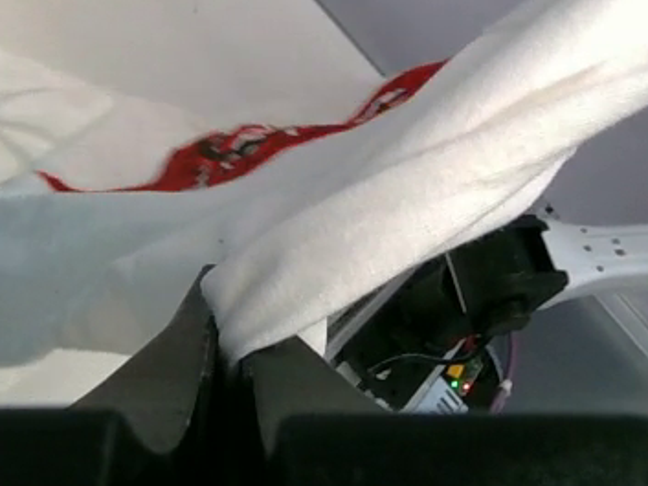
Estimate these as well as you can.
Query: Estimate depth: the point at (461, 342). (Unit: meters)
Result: Approximately 0.668 meters.
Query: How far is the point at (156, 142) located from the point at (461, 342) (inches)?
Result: Approximately 12.8 inches.
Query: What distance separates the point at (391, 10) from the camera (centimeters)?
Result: Approximately 89.7 centimeters.
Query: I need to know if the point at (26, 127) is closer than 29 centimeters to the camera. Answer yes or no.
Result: No.
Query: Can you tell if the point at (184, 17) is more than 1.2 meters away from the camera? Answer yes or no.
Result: No.
